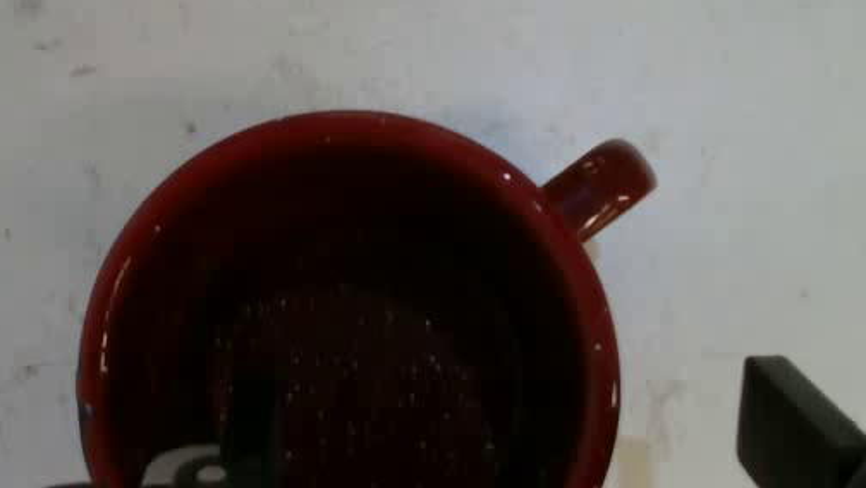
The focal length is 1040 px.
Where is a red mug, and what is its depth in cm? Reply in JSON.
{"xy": [368, 253], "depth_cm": 27.5}
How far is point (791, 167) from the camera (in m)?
0.28
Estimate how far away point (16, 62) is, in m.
0.31
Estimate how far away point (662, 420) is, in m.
0.28
